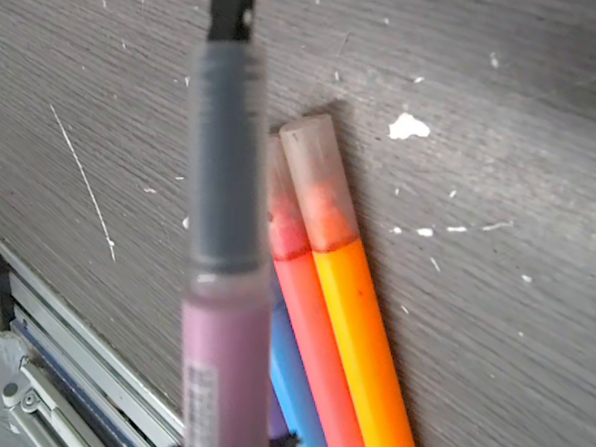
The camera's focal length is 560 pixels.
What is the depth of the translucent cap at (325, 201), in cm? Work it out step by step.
Physical span: about 3.7 cm
Opposite edges: (302, 119), (339, 247)
Span in pixels = sqrt((339 - 302)^2 + (247 - 119)^2) = 133 px
Depth = focal length * physical span / span in pixels = 560 * 3.7 / 133 = 15.6 cm
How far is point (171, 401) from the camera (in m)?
0.290
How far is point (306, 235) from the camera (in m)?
0.175
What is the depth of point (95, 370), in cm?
34.1
